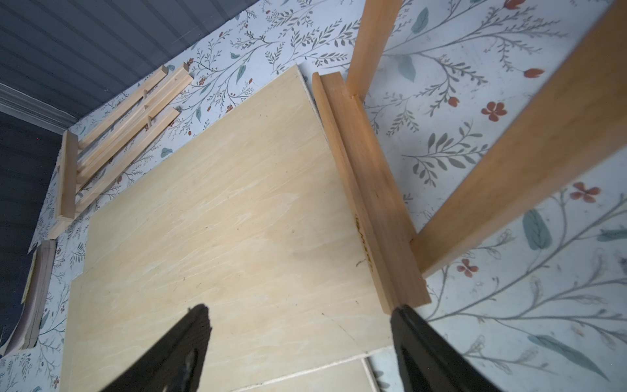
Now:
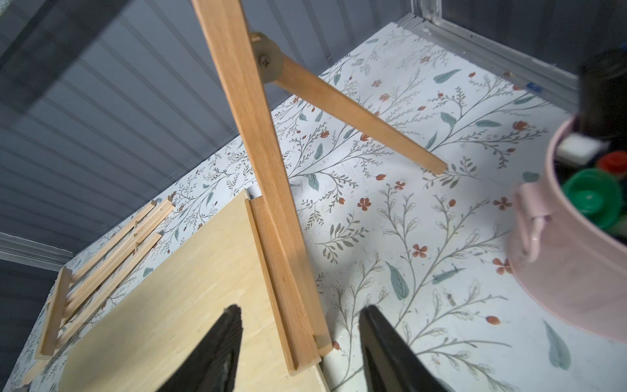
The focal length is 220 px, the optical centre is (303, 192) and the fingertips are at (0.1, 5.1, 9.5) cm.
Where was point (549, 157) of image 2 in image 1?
out of view
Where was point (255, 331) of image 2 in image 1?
[313, 245]
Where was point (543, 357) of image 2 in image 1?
out of view
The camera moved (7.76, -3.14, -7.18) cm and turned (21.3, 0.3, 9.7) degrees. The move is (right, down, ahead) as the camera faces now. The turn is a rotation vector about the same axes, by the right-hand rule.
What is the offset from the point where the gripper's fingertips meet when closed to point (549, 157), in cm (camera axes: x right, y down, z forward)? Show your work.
Same point in image 1: out of view, so can't triangulate
Depth ≈ 10.8 cm
Right of the camera = (x - centre x) · depth / focal length = (549 - 303) · 10.8 / 220 = 12.1 cm
Down from the camera = (y - centre y) · depth / focal length = (157 - 192) · 10.8 / 220 = -1.7 cm
From the fingertips = (right, down, depth) - fingertips = (12.1, -1.7, 10.8) - (0.1, 5.1, 9.5) = (12.0, -6.8, 1.3) cm
Between the fingers? no
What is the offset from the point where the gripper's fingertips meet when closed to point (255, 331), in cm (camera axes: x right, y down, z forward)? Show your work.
Same point in image 1: (313, 245)
Lens distortion: small
Without the rotation = (313, 245) rotated by (-21.3, -0.3, -9.7) degrees = (332, 342)
Disparity in x = 332 - 255 = 77 px
Pixels from centre = 332 - 303 = 29 px
Depth = (focal length · move right - pixels from centre · move ahead) / disparity = (220 · 7.76 - 29 · (-7.18)) / 77 = (1707.2 - (-208.22)) / 77 = 1915.42 / 77 = 24.9 cm
Right of the camera ≈ -5.5 cm
Down from the camera ≈ 14.8 cm
From the fingertips = (right, down, depth) - fingertips = (-5.5, 14.8, 24.9) - (0.1, 5.1, 9.5) = (-5.6, 9.7, 15.4) cm
Between the fingers? no
